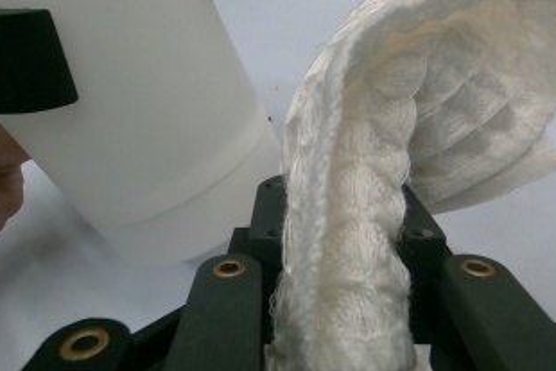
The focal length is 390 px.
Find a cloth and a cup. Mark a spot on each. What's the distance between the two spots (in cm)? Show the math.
Cloth: at (458, 88), depth ≈ 10.2 cm
Cup: at (126, 106), depth ≈ 11.3 cm
Difference in the image plane ≈ 9.2 cm
Depth difference = 11.3 − 10.2 = 1.1 cm
Straight-line distance = √(difference in the image plane² + depth difference²) = √(9.2² + 1.1²) = 9.3 cm
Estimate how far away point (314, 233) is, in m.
0.070
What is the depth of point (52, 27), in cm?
9.4
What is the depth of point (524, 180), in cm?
12.7
